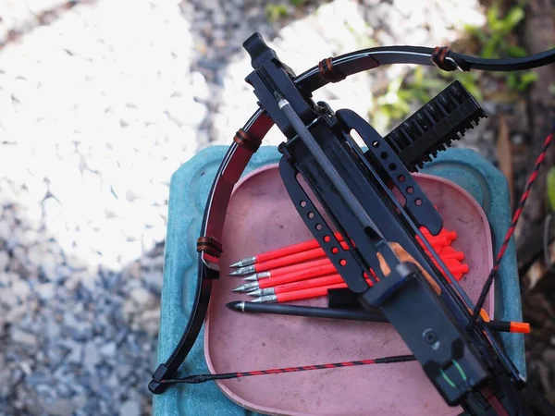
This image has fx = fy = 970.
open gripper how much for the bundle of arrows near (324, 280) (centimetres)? 6.0 centimetres
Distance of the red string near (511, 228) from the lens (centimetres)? 61.4 centimetres
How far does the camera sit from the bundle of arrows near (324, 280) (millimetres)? 723 millimetres
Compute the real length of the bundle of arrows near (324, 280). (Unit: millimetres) 225 millimetres
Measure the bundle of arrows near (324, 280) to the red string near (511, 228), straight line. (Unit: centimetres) 16.2 centimetres
